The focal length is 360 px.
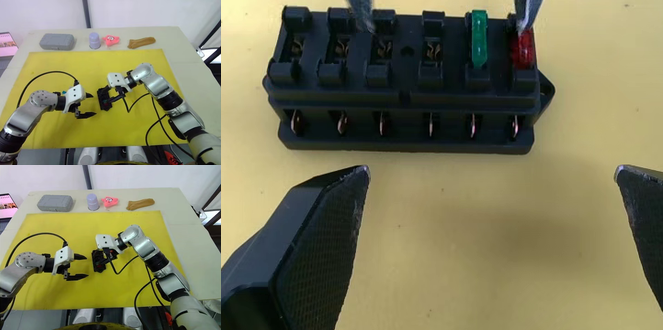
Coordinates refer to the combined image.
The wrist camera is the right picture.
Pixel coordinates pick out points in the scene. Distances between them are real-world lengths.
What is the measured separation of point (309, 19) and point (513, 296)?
0.399 ft

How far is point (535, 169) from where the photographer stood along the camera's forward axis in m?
0.14

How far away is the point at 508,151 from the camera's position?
0.14 meters

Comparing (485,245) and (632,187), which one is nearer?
(632,187)

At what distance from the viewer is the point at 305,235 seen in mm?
65

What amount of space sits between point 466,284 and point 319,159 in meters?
0.07

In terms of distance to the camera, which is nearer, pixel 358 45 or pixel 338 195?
pixel 338 195

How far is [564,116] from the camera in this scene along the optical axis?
14.8 cm

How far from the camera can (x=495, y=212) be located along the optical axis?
13.3 centimetres

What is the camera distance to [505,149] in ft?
0.45

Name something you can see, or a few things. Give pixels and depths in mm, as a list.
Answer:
- red fuse (522, 48): 123 mm
- green fuse (477, 37): 123 mm

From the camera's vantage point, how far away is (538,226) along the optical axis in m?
0.13

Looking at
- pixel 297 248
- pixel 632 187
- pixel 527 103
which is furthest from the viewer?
pixel 527 103

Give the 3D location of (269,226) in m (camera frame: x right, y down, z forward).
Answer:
(-0.031, 0.011, 0.066)

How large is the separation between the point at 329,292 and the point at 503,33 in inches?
4.13

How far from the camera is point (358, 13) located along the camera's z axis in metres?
0.10

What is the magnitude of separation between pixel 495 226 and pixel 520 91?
49mm

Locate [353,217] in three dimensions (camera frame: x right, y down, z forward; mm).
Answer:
(-22, 13, 91)
